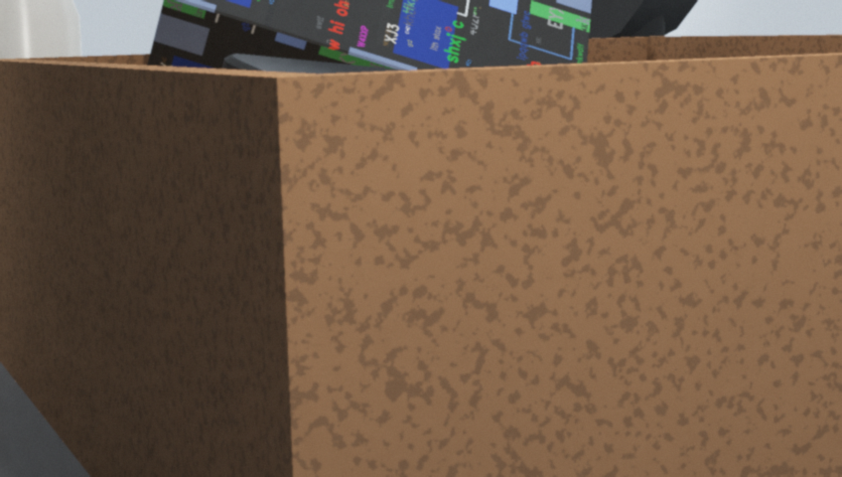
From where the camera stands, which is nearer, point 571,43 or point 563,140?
point 563,140

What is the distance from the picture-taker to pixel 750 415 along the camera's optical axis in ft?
1.081

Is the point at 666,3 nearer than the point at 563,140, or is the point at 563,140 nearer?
the point at 563,140

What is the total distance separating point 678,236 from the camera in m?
0.319

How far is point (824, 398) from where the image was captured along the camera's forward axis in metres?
0.336

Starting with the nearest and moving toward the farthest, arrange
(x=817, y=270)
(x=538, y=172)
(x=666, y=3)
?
(x=538, y=172)
(x=817, y=270)
(x=666, y=3)

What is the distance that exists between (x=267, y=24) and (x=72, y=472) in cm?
20.5

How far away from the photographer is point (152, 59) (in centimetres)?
64.8

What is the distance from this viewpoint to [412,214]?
0.980 ft

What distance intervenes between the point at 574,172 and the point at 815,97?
5.4cm

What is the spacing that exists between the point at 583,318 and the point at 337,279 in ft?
0.162

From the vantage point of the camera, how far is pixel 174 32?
0.636 meters

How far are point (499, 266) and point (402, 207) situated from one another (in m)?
0.022

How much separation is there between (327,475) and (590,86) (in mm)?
85

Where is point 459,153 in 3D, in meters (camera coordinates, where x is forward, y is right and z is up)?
(0.301, 0.007, 0.015)

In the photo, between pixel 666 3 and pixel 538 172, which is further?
pixel 666 3

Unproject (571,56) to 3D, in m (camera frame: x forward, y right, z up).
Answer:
(0.672, 0.060, 0.073)

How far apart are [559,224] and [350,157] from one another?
43 millimetres

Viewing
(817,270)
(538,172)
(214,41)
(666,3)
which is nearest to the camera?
(538,172)

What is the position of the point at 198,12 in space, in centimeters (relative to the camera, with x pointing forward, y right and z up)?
(62.8, -8.3, 8.4)

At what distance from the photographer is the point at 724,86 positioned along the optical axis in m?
0.320

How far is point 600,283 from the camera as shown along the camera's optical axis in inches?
12.37

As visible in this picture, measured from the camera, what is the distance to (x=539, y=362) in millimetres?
311
